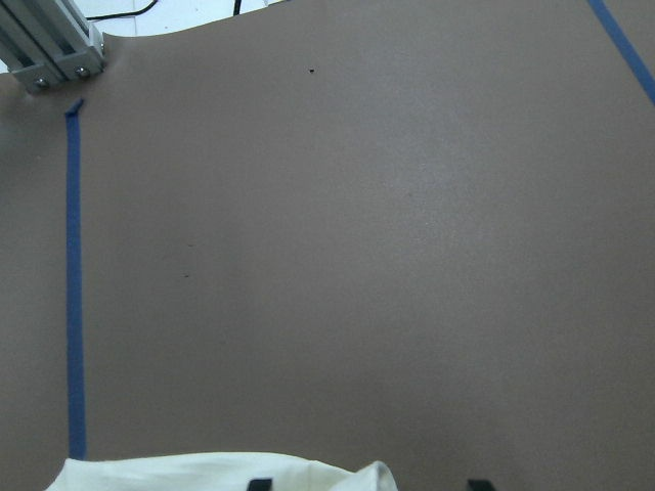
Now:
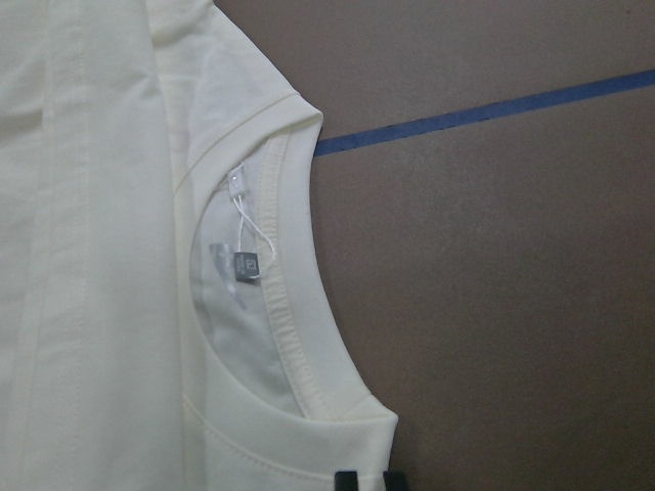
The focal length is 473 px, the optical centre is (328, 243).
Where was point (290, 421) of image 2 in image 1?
out of view
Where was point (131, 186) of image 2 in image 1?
out of view
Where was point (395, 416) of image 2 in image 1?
out of view
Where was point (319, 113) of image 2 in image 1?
out of view
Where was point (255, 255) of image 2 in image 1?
out of view
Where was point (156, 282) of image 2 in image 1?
out of view
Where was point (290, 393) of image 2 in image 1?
out of view
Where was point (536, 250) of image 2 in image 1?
out of view
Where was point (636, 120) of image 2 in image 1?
out of view
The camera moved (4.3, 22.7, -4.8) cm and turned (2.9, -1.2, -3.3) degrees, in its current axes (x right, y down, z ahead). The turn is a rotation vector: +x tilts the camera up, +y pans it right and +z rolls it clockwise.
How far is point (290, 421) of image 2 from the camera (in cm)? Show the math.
Match in image 1: out of view, so can't triangulate
Depth by eye: about 19.3 cm
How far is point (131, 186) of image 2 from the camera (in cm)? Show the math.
Match in image 1: out of view, so can't triangulate
Depth by eye: about 25.3 cm
